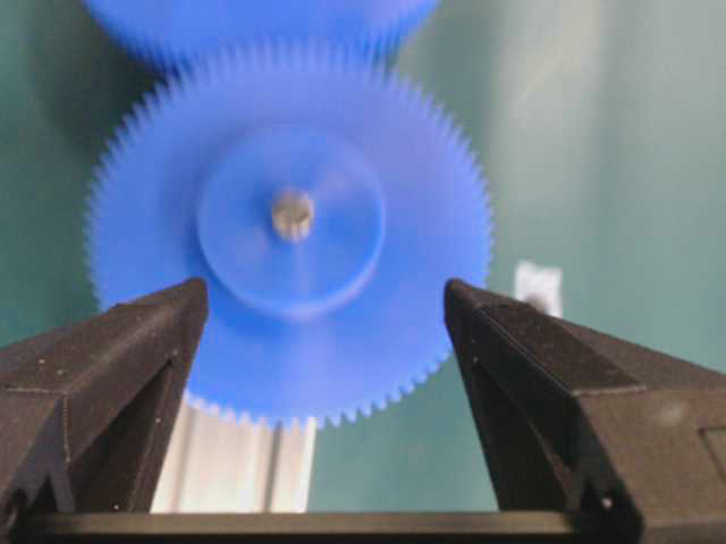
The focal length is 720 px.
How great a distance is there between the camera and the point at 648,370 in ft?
0.344

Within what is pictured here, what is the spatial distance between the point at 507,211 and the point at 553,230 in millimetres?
19

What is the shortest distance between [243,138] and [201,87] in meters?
0.028

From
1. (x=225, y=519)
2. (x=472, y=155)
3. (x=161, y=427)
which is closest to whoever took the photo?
(x=225, y=519)

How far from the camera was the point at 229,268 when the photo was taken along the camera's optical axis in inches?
8.30

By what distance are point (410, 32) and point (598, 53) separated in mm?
80

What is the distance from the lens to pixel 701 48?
0.996 feet

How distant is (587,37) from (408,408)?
17.2 cm

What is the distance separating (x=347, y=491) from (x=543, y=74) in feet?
0.605

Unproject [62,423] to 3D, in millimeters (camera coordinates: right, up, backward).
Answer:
(-36, -20, -90)

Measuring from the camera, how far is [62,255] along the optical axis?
0.274 metres

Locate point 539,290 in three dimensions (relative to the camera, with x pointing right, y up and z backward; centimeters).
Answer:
(7.3, -0.9, -27.9)

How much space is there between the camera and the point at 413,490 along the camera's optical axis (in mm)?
262

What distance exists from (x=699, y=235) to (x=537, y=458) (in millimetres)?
192

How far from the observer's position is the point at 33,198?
27.9cm

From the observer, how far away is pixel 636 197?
28.8cm

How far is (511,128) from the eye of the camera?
0.293 m

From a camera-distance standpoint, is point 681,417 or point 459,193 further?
point 459,193

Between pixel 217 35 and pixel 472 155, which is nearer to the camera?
pixel 217 35

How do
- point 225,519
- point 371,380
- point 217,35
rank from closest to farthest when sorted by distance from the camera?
point 225,519 < point 371,380 < point 217,35

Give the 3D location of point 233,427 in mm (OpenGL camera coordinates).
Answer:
(-40, -55, -247)

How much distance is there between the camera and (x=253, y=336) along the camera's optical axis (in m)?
0.214

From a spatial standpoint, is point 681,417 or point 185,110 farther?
point 185,110
